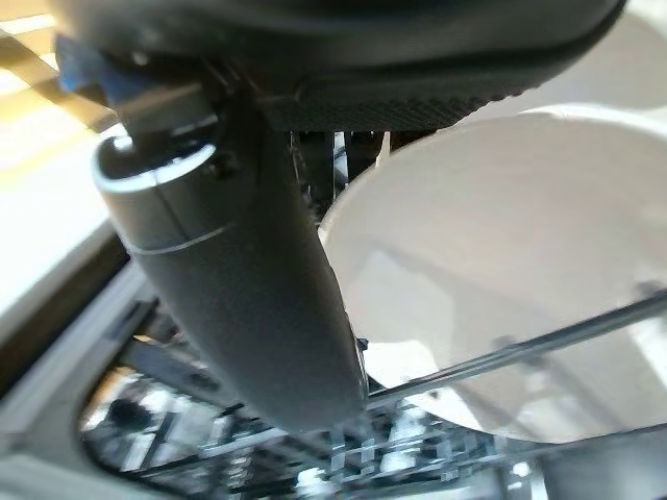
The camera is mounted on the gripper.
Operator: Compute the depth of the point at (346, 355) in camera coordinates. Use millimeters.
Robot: about 84 millimeters
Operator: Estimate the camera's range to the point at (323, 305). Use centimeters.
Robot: about 6.9 centimeters
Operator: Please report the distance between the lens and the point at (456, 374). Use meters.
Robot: about 0.147 meters
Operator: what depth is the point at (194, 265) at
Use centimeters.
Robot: about 5.4 centimeters
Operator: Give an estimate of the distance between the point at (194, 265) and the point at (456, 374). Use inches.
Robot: about 5.3 inches
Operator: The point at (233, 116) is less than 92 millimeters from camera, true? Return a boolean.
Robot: true
